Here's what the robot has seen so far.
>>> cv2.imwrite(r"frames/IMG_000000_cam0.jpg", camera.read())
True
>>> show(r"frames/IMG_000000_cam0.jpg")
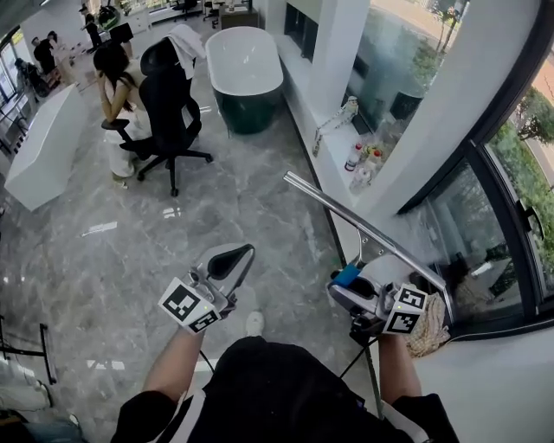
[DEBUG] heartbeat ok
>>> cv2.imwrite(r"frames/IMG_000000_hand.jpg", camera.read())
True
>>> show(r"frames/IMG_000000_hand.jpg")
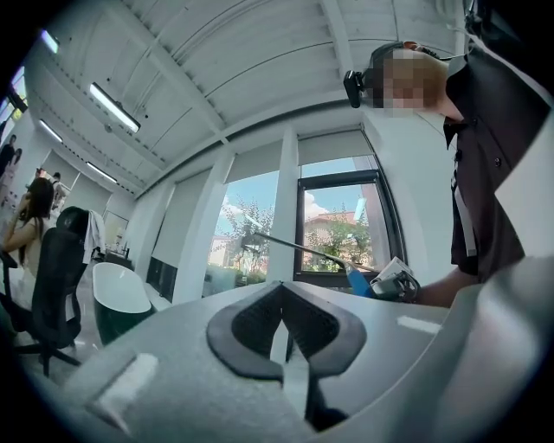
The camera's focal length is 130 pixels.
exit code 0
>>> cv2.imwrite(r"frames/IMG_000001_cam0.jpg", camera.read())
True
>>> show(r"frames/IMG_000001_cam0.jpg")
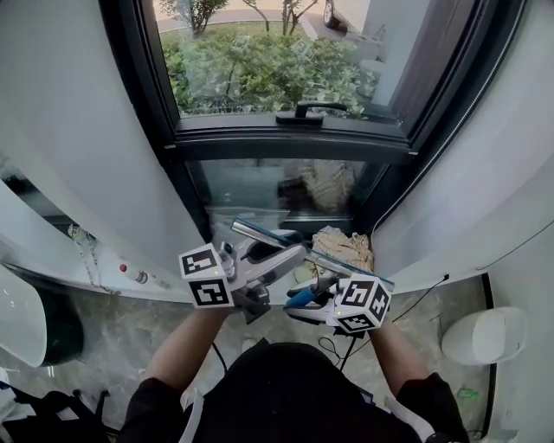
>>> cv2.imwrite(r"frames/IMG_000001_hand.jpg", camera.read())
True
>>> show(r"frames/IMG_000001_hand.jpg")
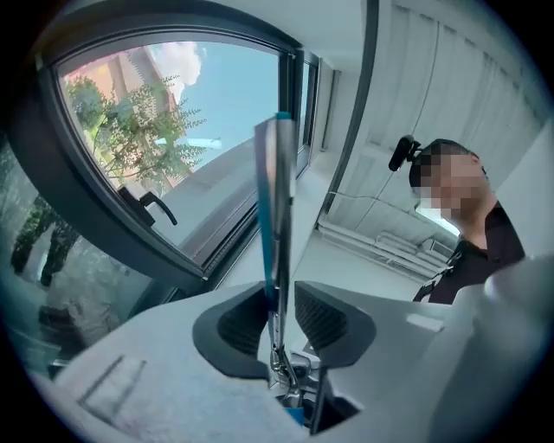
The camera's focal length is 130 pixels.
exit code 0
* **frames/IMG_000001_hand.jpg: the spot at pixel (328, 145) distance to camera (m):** 1.17
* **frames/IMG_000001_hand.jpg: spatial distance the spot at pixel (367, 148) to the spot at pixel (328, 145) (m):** 0.42
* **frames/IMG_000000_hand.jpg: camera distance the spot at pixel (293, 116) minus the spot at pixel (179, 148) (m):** -0.63
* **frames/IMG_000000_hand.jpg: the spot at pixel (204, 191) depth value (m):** 1.37
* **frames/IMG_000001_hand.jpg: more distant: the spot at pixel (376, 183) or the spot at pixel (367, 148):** spot at pixel (376, 183)
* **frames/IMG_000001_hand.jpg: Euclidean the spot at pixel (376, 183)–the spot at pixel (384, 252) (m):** 1.14
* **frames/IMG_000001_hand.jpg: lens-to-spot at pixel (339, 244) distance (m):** 2.22
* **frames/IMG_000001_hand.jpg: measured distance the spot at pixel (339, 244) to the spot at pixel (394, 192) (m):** 1.24
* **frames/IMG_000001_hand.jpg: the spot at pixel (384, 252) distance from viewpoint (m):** 1.77
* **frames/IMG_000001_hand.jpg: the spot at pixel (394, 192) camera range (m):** 1.39
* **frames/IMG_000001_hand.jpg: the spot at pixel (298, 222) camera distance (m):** 0.65
